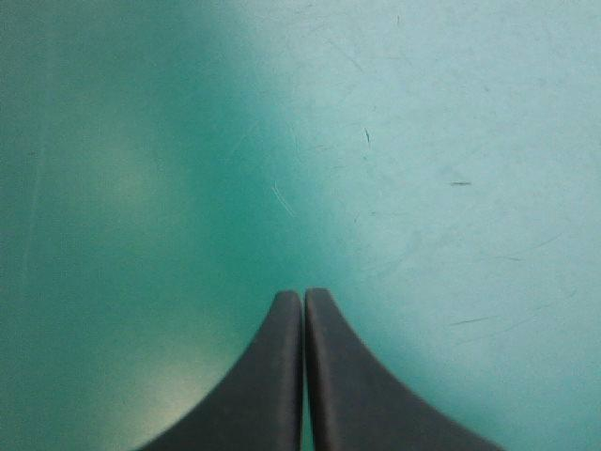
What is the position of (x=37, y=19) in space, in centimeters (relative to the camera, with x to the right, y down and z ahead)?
(-14.6, -10.3, 26.4)

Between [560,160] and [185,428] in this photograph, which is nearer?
[185,428]

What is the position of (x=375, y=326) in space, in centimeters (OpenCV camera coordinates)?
(3.3, 5.3, 19.8)

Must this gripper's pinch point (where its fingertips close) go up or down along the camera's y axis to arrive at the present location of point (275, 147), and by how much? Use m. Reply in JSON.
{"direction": "up", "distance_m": 0.058}

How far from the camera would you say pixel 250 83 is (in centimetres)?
23.6

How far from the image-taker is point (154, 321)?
0.692 ft

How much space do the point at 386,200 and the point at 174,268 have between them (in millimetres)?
103

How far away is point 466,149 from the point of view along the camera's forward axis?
213 mm

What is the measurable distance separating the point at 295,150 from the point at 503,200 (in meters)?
0.10

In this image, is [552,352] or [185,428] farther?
[552,352]

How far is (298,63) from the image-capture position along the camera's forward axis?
23.5cm

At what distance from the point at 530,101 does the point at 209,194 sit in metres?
0.15

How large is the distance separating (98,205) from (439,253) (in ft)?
0.53

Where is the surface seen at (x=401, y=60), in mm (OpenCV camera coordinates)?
(51, -70, 229)

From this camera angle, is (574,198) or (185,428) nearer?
(185,428)

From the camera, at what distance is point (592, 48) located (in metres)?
0.22

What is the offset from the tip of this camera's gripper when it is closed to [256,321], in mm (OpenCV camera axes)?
(-19, 21, 85)

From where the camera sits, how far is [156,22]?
0.25m

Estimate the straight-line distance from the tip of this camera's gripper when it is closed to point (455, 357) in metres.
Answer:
0.10

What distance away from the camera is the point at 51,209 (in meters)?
0.23

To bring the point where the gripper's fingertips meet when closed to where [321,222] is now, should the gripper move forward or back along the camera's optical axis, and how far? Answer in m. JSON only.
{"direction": "forward", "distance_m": 0.093}

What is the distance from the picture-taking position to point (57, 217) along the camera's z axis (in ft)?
0.76

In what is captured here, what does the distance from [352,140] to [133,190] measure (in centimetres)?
10.9

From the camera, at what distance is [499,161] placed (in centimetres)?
21.0

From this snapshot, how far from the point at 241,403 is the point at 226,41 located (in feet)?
0.69
